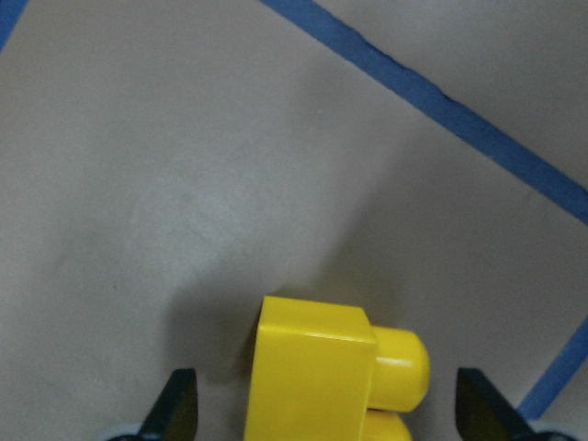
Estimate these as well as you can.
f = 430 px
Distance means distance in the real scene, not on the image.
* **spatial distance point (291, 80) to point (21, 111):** 0.10 meters
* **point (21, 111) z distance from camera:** 0.15 meters
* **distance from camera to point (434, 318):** 0.16 meters
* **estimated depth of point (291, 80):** 0.15 meters
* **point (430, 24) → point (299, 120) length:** 0.06 meters
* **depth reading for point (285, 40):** 0.15 meters
